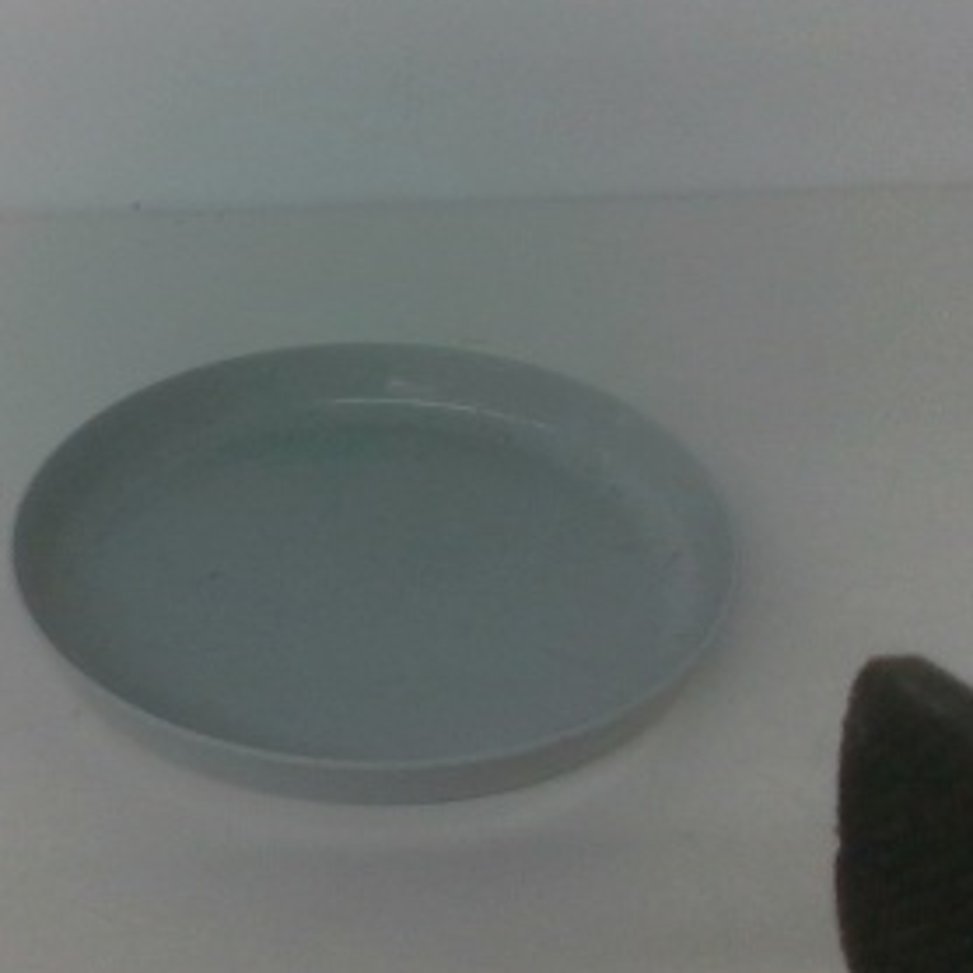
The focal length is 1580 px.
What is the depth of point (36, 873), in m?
0.332
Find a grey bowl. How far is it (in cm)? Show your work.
Location: (372, 544)
Edge pixels: (19, 572), (729, 572)
Size in pixels = 729 - 19 = 710 px
Real size ≈ 18.1 cm
Depth = focal length * real size / size in pixels = 1580 * 18.1 / 710 = 40.3 cm
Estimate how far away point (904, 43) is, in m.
0.616
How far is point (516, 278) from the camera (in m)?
0.575
